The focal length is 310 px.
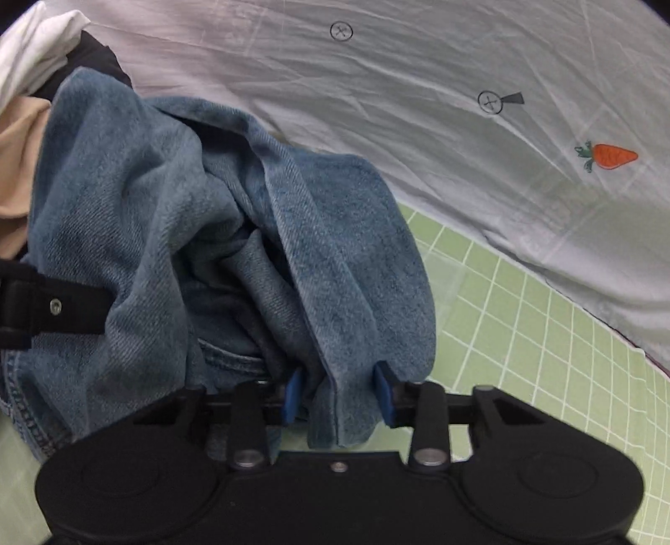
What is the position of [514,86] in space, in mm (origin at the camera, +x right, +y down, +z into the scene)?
(176, -209, 232)

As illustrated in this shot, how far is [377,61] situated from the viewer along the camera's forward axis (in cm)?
28.7

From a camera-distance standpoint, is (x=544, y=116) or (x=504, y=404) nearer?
(x=504, y=404)

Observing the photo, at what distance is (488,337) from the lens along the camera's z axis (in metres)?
0.26

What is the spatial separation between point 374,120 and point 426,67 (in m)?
0.10

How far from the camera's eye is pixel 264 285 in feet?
0.40

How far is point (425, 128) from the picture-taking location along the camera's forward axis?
320mm

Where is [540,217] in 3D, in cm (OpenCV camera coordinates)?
(23.1, -8.6, 30.4)

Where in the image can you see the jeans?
(168,210)

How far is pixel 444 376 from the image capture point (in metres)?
0.23

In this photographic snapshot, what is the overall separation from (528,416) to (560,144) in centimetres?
31.0

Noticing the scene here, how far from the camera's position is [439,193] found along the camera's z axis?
1.163 feet

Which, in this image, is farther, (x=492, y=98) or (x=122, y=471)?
(x=492, y=98)

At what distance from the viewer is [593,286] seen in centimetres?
28.6

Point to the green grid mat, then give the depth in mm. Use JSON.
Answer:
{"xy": [524, 336], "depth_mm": 263}

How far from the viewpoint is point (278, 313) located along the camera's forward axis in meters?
0.12

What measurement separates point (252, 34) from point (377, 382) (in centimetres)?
43.8

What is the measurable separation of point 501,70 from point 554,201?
155 millimetres

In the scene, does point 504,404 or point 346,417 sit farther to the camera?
point 346,417
